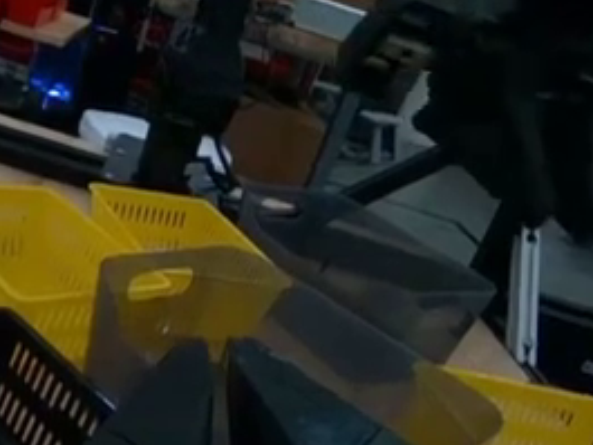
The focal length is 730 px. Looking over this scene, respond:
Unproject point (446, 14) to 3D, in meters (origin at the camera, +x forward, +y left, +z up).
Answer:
(0.357, -0.067, 0.096)

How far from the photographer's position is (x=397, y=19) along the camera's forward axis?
343 mm

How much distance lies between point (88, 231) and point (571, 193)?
30.5 centimetres

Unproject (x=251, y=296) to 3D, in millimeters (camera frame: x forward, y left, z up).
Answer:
(439, 28, -45)

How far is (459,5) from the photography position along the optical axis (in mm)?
364

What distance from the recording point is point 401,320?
559 mm

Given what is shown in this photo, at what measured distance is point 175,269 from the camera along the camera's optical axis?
422 mm

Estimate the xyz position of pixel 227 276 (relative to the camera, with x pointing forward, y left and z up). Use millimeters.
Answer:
(436, 43, -32)

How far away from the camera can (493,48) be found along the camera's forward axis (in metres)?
0.353

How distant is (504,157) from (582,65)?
58 millimetres

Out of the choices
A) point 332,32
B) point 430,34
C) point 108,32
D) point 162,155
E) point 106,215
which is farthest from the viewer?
point 108,32

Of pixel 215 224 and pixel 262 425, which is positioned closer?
pixel 262 425

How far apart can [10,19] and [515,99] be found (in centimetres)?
197.1

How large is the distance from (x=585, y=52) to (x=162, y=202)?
0.351 m

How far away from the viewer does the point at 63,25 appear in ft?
7.048

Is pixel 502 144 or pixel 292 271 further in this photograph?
pixel 292 271

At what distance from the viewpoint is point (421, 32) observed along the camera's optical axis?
0.350m

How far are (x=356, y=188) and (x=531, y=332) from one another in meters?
0.219

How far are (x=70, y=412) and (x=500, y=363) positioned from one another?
47.6cm

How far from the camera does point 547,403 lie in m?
0.526

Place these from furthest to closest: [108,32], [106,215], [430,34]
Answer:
[108,32]
[106,215]
[430,34]

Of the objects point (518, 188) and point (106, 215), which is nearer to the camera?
point (518, 188)

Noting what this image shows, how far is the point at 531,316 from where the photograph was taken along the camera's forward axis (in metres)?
0.766
